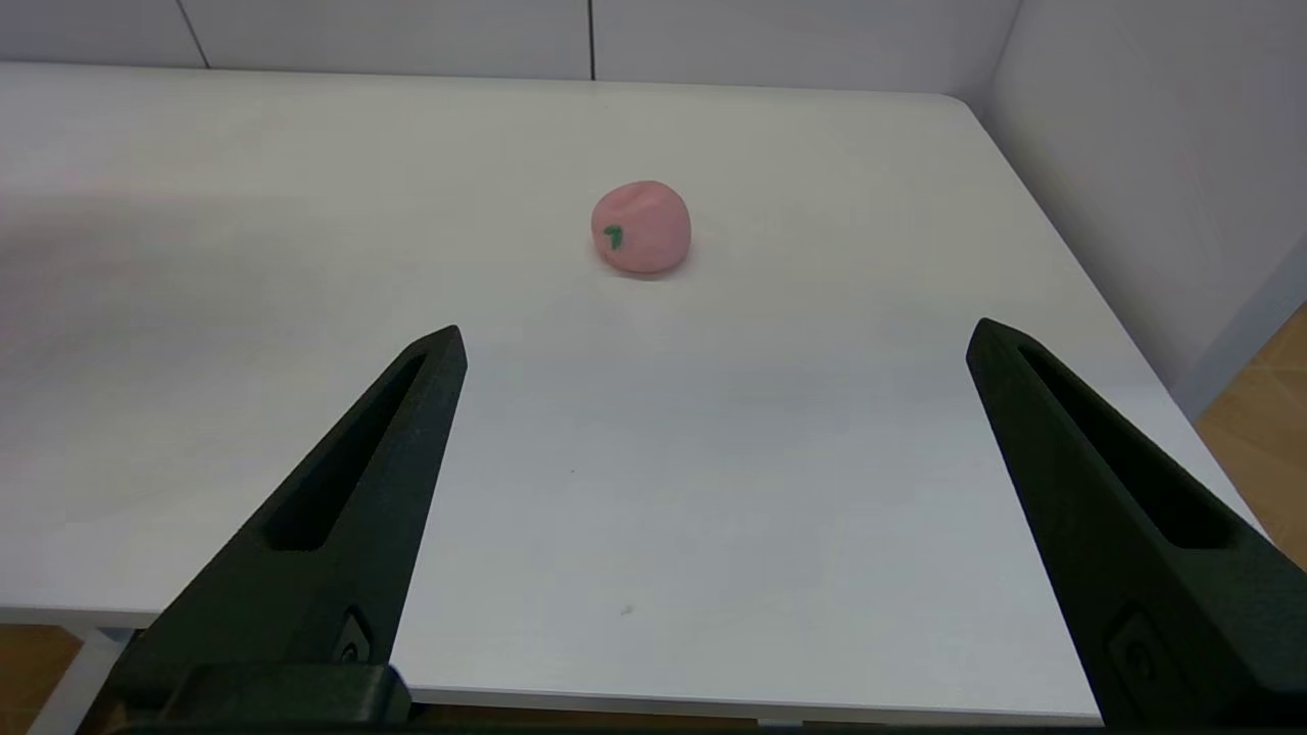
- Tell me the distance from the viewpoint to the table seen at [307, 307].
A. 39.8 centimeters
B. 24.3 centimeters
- A.
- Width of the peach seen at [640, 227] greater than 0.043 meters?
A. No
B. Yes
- B.
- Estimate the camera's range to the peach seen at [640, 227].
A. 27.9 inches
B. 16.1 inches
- B.
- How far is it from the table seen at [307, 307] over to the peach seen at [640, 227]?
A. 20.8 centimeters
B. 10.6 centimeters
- A.
